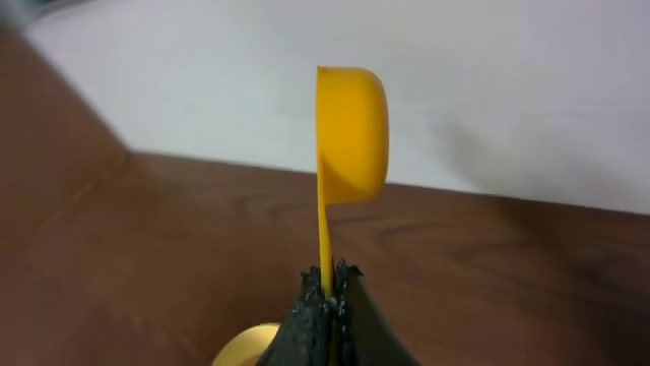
Which sits closer to the camera, the point at x=385, y=286 or the white wall near x=488, y=93, in this frame? Use a full sentence.
Measured from the camera, the closer of the point at x=385, y=286 and the white wall near x=488, y=93 is the white wall near x=488, y=93.
Depth estimate for the point at x=580, y=117, please. Use a full sentence.
The point at x=580, y=117 sits 13.4 in from the camera.
From the camera, how far is the point at x=614, y=290? Use a full sentence.
From where the picture was taken, the point at x=614, y=290 is about 13.5 in away.
What's the as-the-crow-flies distance from the point at x=616, y=296 to the white wall near x=488, y=93? Use a full sentence.
The distance from the point at x=616, y=296 to the white wall near x=488, y=93 is 9.8 in.
What's the camera's distance to the point at x=616, y=296? Use a full sentence.
Looking through the camera, the point at x=616, y=296 is about 13.3 in away.
From where this photo was taken, how far away is the point at x=296, y=324? Use a full sentence.
From the look of it, the point at x=296, y=324 is 2.6 in from the camera.
Guess how far the point at x=308, y=281 is from the lens. Use a full sentence.
The range from the camera to the point at x=308, y=281 is 3.3 in.
Could you estimate how far the point at x=155, y=248 is from the camera? Use a full sentence.
The estimated depth of the point at x=155, y=248 from the camera is 24.2 in.
